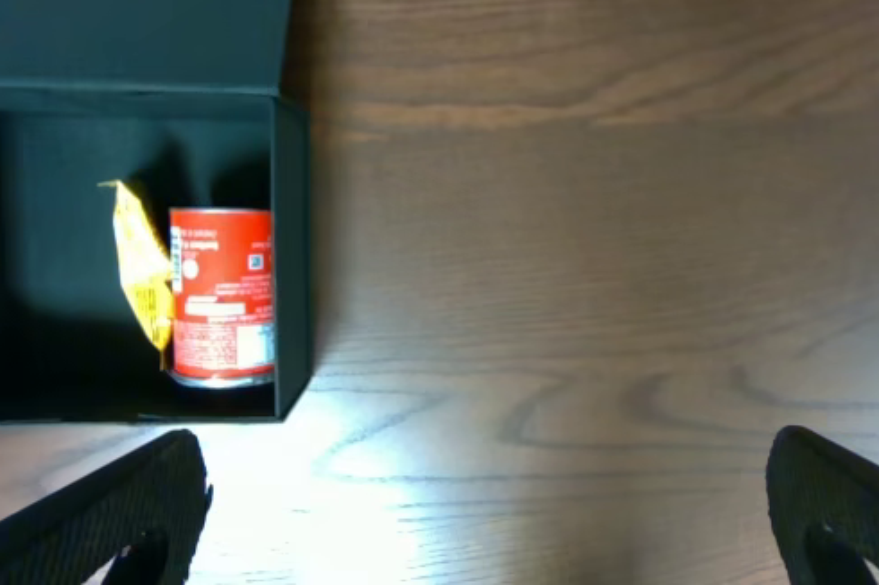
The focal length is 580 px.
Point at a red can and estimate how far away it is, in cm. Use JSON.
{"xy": [221, 237], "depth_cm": 32.2}
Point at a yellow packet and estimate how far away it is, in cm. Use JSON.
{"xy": [146, 262], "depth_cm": 34.4}
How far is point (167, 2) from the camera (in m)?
0.317
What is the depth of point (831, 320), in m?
0.431
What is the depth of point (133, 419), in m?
0.319
